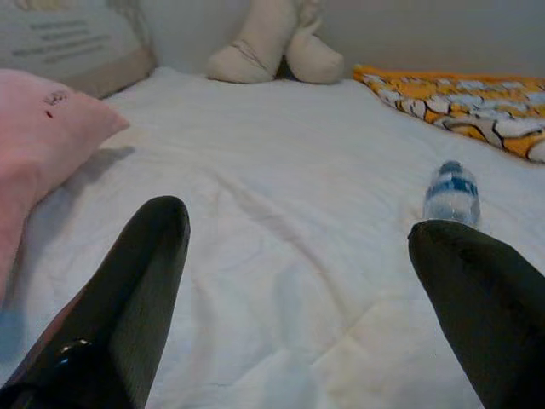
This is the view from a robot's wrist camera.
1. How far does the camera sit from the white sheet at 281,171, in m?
about 0.551 m
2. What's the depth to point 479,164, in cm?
about 60.9 cm
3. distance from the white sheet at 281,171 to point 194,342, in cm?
about 32.7 cm
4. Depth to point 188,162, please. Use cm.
about 55.9 cm
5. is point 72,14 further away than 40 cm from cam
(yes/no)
yes
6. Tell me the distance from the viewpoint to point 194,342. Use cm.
about 27.7 cm
